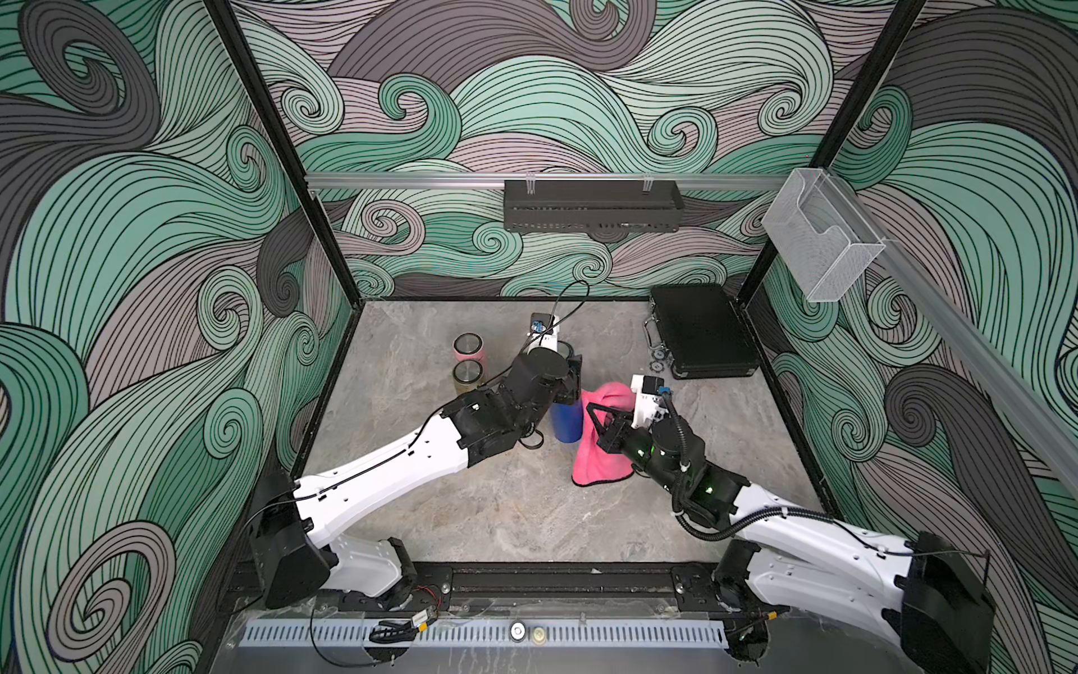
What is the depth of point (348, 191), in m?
1.015
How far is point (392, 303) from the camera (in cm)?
122.3
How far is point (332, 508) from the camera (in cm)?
41.5
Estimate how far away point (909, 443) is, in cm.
74.1
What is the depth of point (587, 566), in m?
0.778
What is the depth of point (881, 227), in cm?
78.2
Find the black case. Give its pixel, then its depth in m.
(700, 345), 1.070 m
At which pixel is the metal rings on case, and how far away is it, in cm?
(655, 336), 114.8 cm
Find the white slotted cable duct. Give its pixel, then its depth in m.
(635, 633), 0.708 m
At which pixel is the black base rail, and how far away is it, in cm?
(434, 586), 74.5 cm
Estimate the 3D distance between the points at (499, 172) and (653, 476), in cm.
74.0
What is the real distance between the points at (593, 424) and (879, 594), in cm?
41.6
